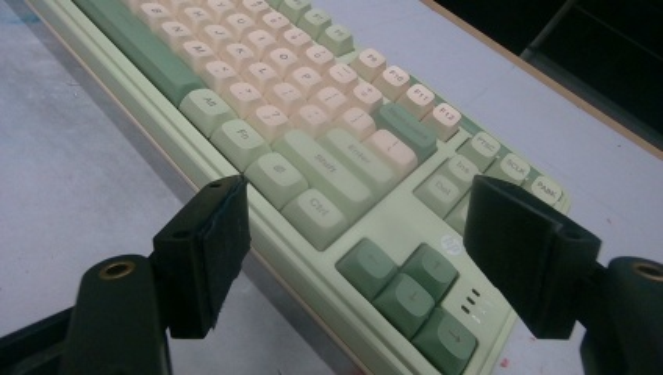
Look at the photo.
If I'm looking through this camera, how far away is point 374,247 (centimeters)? About 13 cm.
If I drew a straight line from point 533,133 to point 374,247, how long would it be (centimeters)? That's roughly 24 cm.
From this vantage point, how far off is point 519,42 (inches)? Looks like 57 in.
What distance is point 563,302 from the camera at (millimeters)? I'd estimate 69 mm.
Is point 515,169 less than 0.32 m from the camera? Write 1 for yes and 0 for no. 1
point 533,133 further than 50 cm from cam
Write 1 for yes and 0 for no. 0
